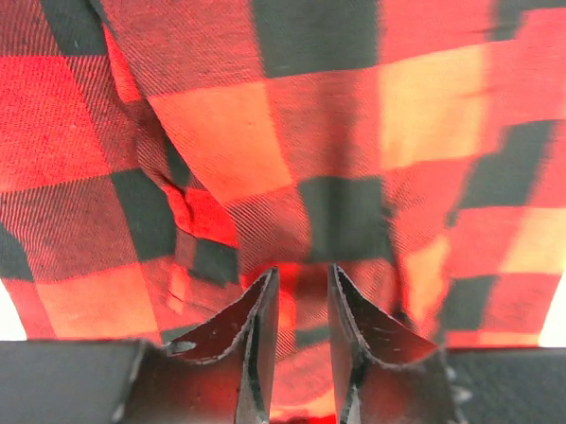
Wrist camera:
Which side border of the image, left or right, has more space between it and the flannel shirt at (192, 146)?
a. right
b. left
a
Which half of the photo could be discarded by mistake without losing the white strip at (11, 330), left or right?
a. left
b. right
b
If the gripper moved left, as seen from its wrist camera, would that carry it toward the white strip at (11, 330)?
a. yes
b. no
a
